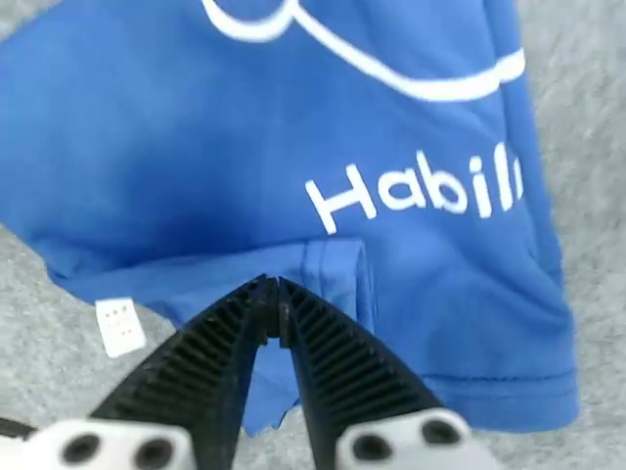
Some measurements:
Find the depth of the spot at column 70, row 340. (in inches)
8.1 in

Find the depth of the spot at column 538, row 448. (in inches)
8.4 in

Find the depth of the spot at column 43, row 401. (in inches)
9.1 in

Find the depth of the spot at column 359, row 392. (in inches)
3.5 in

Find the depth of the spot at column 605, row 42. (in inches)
4.9 in

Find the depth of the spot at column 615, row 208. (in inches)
5.8 in

